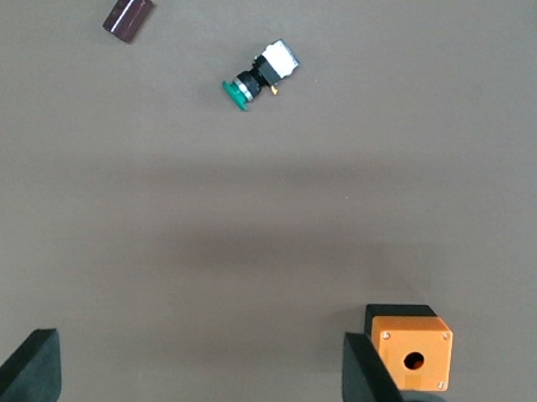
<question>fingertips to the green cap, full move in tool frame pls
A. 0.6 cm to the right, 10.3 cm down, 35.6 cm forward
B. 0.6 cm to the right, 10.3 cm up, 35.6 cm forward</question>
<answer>B</answer>
